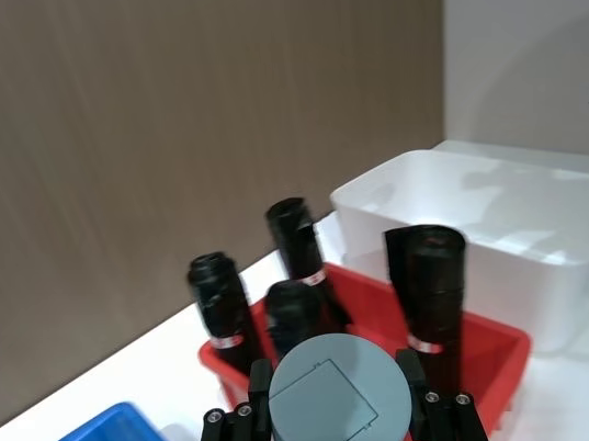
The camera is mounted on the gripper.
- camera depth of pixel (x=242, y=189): 60.7 centimeters.
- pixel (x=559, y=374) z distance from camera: 38.5 centimeters.
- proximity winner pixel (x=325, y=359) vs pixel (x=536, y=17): Pixel (x=325, y=359).
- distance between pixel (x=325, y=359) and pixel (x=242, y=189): 46.4 centimeters.
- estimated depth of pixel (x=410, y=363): 16.6 centimeters.
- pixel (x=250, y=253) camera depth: 64.4 centimeters.
